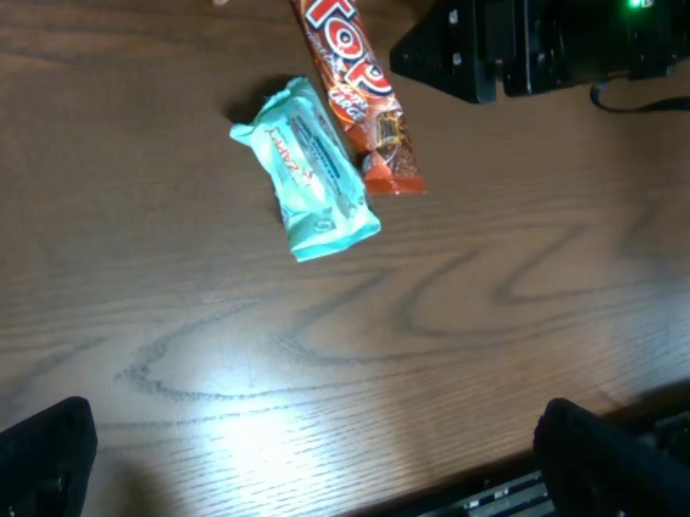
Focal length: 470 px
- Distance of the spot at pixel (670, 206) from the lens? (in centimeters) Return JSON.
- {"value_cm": 47.2}
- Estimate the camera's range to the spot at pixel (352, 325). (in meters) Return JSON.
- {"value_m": 0.377}
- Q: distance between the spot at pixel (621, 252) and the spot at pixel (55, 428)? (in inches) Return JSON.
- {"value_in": 19.4}
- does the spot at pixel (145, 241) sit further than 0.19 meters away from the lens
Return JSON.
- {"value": true}
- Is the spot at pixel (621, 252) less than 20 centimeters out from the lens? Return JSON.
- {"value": false}
